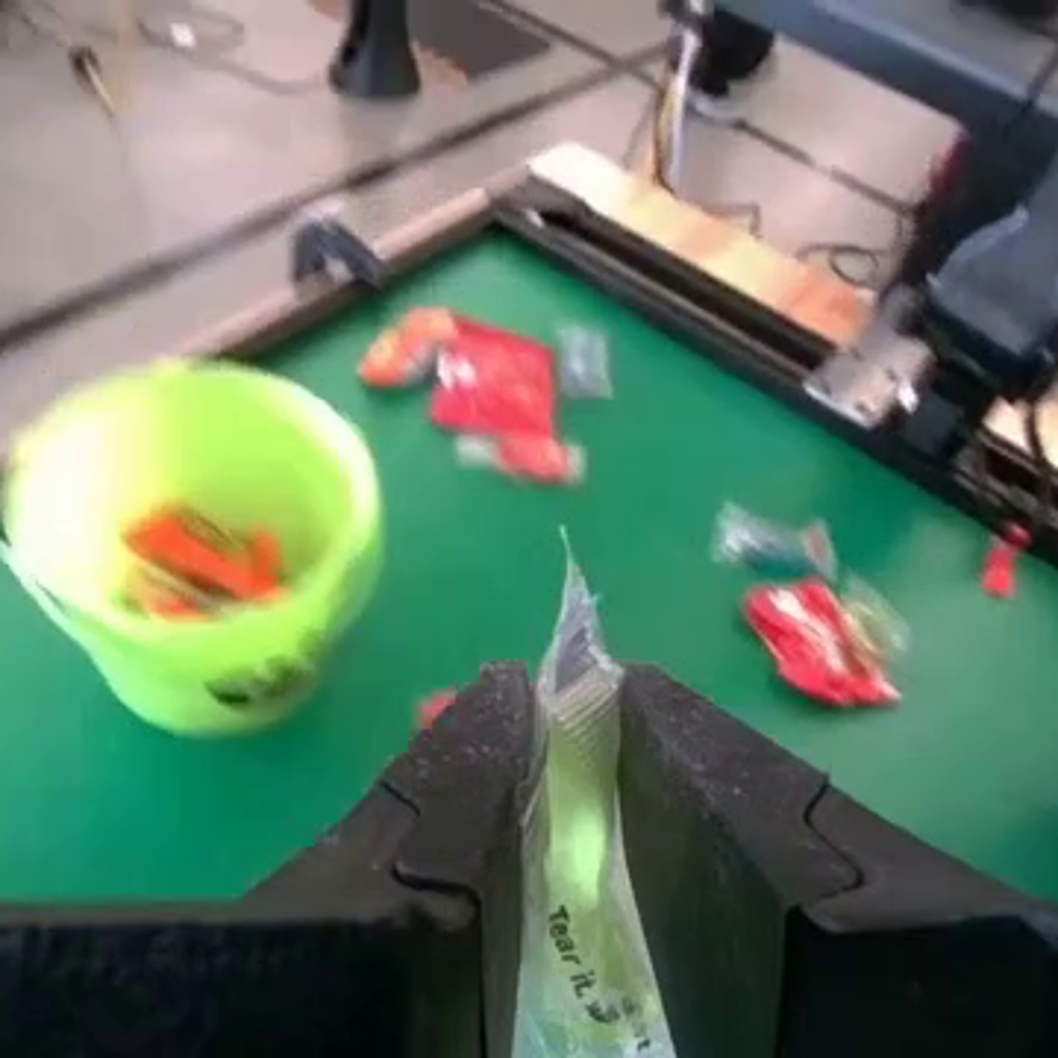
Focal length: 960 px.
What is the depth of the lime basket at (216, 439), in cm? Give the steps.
Actual span ~ 14.9 cm
Opposite edges: (83, 646), (325, 405)
Span in the image = sqrt((325 - 83)**2 + (646 - 405)**2) = 342 px
Distance from the camera = focal length * actual span / span in the image = 960 * 14.9 / 342 = 41.8 cm
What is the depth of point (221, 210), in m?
2.206
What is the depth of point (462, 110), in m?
2.686
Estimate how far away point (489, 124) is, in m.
2.660
